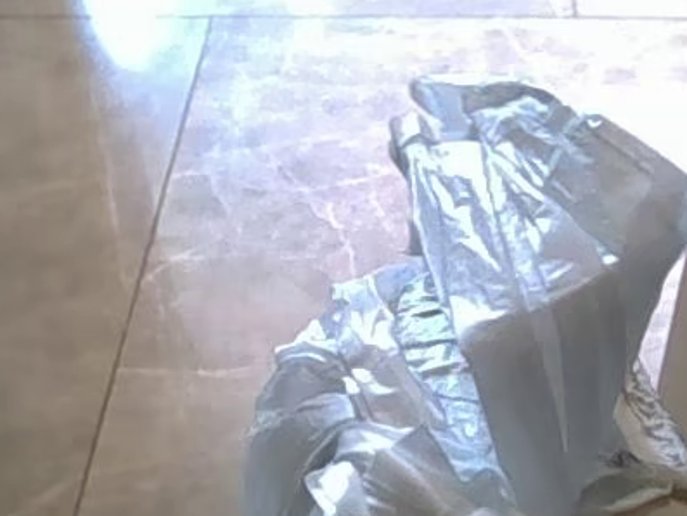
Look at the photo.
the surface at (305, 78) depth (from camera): 1.222 metres
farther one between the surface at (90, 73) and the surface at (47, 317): the surface at (90, 73)
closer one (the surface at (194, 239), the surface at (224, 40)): the surface at (194, 239)
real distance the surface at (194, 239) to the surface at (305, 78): 0.259 metres
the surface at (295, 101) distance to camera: 1.194 metres
